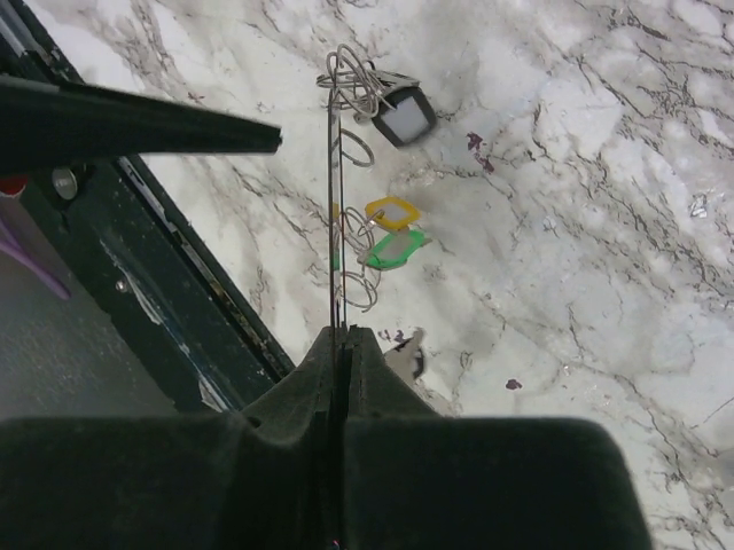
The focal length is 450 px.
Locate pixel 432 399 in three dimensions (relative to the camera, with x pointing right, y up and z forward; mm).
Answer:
(44, -85, 314)

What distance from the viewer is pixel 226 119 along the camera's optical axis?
0.100 m

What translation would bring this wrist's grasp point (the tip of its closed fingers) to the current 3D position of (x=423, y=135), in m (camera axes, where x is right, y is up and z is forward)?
(0.037, 0.102, 0.110)

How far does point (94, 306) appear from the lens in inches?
17.02

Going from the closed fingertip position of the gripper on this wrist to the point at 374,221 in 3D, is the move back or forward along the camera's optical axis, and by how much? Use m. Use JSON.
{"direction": "forward", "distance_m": 0.141}

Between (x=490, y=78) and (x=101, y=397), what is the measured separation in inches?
19.10

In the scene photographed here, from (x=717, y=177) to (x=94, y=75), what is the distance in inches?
16.47

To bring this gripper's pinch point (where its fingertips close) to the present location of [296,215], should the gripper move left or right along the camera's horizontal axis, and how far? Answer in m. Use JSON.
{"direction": "left", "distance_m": 0.046}

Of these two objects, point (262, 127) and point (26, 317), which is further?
point (26, 317)

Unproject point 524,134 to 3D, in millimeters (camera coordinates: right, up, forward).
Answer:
(82, 77, 239)

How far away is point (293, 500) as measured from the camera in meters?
0.054

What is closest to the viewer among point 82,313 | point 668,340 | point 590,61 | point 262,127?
point 262,127

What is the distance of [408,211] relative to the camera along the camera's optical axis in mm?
278

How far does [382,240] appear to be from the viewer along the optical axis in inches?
11.48

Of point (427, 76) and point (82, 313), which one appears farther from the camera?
point (82, 313)

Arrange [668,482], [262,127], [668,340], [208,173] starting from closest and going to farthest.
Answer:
[262,127], [668,340], [668,482], [208,173]

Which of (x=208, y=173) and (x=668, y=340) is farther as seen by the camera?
(x=208, y=173)

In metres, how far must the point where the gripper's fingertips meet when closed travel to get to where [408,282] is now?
0.149

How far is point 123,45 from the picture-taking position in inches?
12.85

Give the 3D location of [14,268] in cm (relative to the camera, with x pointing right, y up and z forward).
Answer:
(-37.6, 1.0, 46.8)

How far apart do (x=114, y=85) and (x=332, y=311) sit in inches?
9.52

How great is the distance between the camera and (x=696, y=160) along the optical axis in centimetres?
21.3

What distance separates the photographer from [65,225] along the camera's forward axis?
411 mm

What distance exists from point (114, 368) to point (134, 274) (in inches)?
4.71

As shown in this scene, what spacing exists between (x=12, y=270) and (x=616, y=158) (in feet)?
1.848

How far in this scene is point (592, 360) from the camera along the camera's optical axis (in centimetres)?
26.1

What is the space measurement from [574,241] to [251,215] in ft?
0.708
